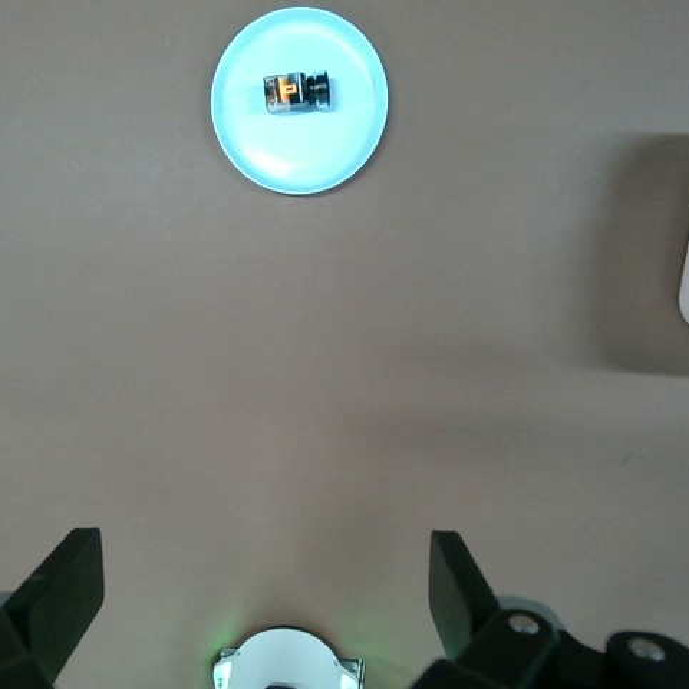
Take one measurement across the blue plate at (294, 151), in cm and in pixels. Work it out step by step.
Physical size ≈ 18.4 cm
Edge pixels: (211, 101), (386, 101)
Size in pixels = 386 − 211 = 175 px
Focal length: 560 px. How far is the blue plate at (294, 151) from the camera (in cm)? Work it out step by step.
Distance = focal length × physical size / size in pixels = 560 × 18.4 / 175 = 58.9 cm
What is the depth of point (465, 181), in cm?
60.2
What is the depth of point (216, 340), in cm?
65.1
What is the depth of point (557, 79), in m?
0.578
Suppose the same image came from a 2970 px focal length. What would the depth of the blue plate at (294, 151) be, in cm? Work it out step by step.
Distance = focal length × physical size / size in pixels = 2970 × 18.4 / 175 = 312.3 cm
